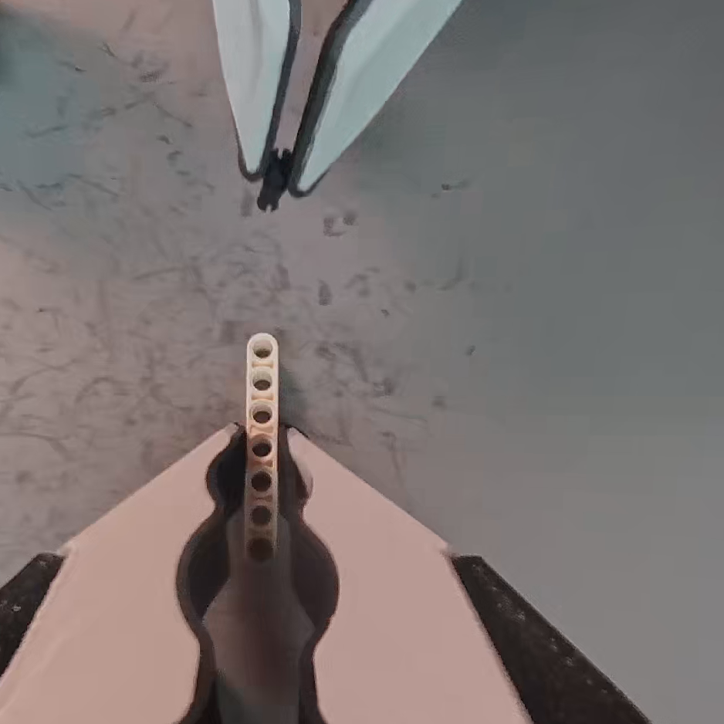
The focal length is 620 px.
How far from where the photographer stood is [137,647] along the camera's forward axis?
71mm

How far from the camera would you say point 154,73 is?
7.12 inches

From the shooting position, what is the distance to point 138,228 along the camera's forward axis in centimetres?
16.4

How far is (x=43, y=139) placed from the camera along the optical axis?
0.543 ft

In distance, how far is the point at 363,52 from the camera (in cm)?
12.7

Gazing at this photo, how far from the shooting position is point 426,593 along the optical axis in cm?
8.7

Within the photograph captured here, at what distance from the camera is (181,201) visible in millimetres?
170

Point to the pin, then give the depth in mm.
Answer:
[273,178], 145 mm

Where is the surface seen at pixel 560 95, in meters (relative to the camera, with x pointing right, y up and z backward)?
(0.054, 0.071, -0.213)

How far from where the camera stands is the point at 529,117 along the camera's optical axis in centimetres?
20.8

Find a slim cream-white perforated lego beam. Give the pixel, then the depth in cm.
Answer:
[262,404], 14.7 cm

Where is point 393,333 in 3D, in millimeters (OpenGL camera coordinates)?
(6, 4, -172)
